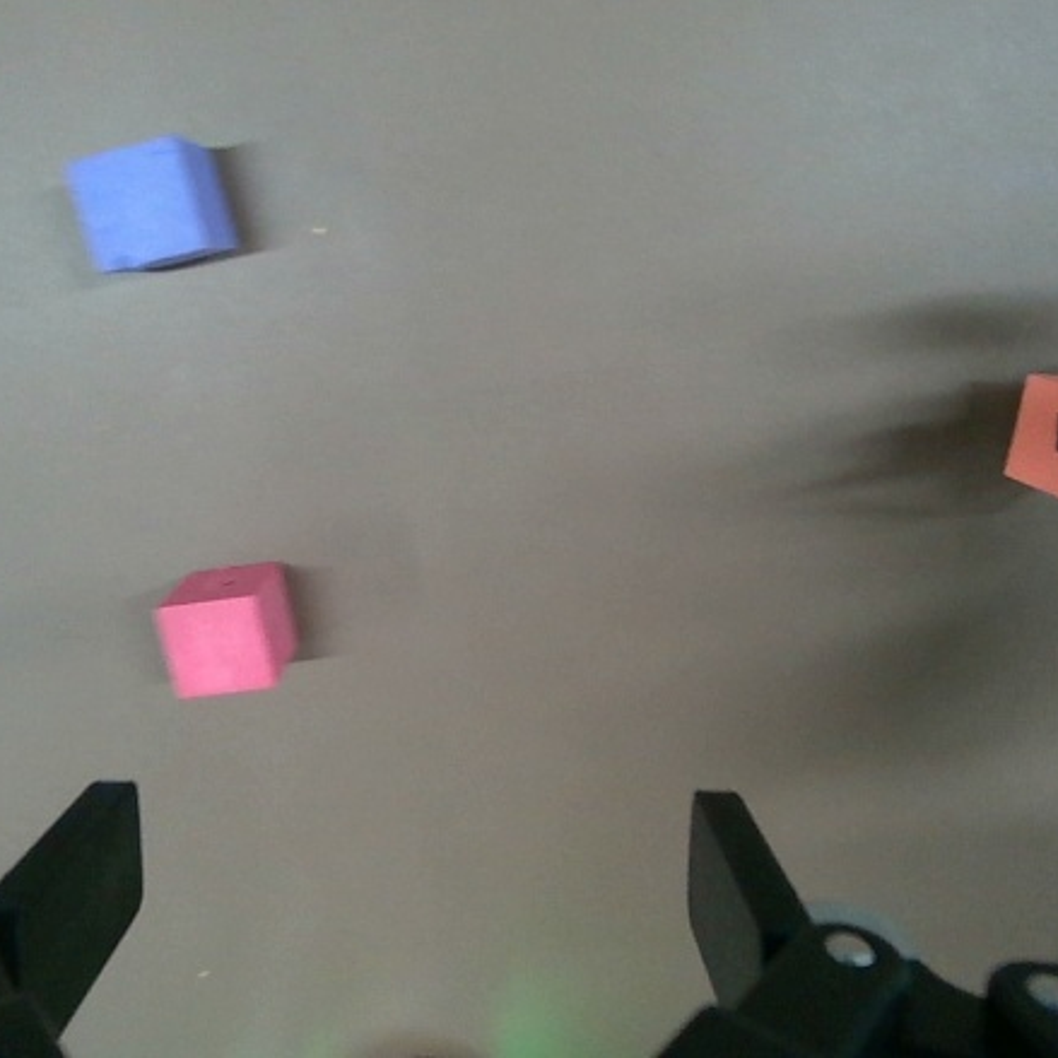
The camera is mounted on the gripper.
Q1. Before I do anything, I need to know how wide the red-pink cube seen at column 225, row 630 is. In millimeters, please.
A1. Approximately 87 mm.

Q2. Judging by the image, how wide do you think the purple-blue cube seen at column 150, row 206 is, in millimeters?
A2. Somewhere near 83 mm.

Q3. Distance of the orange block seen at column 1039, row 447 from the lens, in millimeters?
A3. The orange block seen at column 1039, row 447 sits about 499 mm away.

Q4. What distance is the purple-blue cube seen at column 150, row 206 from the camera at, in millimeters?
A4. About 485 mm from the camera.

